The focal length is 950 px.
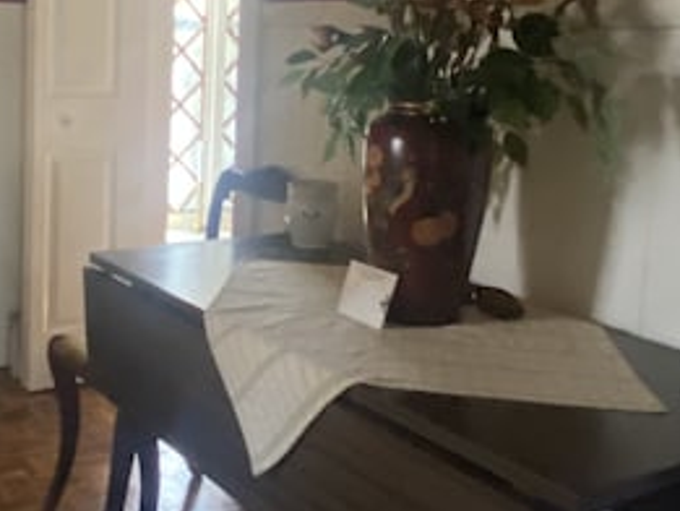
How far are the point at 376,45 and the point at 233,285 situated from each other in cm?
47

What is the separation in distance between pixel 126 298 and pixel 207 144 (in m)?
3.12

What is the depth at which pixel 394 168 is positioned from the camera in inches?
54.2

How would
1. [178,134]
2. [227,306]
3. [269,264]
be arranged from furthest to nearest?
1. [178,134]
2. [269,264]
3. [227,306]

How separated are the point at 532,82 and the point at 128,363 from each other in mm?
847

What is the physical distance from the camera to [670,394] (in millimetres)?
1239

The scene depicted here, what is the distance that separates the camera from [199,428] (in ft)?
4.98

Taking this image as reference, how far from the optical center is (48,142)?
2.81 metres

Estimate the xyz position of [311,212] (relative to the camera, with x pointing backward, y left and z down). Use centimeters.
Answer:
(-186, 6, -9)

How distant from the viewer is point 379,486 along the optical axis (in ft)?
3.79

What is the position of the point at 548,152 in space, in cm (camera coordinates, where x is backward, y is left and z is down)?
(-160, -34, -17)

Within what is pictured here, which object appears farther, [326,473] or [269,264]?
[269,264]

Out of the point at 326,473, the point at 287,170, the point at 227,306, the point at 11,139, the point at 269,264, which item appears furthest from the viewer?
the point at 11,139

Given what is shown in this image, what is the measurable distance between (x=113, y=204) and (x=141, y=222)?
0.12 meters

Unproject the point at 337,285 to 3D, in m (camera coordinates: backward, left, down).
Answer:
(-1.63, 0.01, 0.05)

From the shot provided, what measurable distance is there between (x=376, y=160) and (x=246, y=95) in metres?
0.99

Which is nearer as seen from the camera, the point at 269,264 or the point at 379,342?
the point at 379,342

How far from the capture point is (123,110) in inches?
117

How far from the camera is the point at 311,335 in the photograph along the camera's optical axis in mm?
1351

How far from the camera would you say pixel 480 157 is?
4.59 ft

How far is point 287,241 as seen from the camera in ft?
6.32

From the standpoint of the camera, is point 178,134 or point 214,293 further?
point 178,134

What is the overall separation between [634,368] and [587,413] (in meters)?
0.20
